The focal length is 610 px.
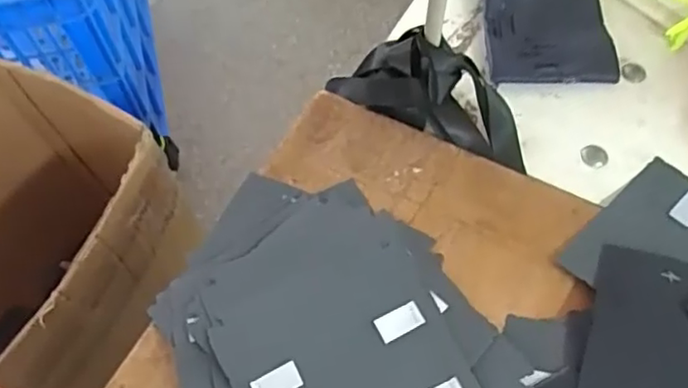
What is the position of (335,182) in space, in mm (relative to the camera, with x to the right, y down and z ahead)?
(-7, -9, 573)

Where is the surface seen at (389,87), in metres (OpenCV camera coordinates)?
(0.043, -0.098, 0.584)

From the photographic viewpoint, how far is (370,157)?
0.585 m

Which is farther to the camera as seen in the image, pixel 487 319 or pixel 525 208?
pixel 525 208

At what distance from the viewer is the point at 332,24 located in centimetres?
178.2

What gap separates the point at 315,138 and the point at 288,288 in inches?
6.86

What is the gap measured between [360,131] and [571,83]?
220 mm

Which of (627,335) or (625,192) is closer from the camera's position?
(627,335)

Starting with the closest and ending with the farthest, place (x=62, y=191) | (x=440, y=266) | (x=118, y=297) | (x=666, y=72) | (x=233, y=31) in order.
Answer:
(x=440, y=266) → (x=666, y=72) → (x=118, y=297) → (x=62, y=191) → (x=233, y=31)

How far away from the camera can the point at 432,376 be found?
45.5cm

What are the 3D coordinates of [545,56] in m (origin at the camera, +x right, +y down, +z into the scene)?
(0.207, -0.139, 0.635)

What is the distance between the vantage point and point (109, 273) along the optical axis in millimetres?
825

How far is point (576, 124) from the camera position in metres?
0.599

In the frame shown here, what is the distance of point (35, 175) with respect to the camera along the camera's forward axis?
46.53 inches

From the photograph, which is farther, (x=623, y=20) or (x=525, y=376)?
(x=623, y=20)

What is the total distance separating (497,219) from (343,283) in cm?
15.8

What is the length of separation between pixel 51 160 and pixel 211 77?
865 mm

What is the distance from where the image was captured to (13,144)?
43.52 inches

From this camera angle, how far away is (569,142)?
59.0 centimetres

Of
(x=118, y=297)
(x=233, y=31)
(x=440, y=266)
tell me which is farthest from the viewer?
(x=233, y=31)

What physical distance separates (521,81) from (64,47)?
82.9 centimetres

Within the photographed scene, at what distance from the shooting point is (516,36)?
649 mm

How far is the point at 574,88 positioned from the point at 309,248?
322mm
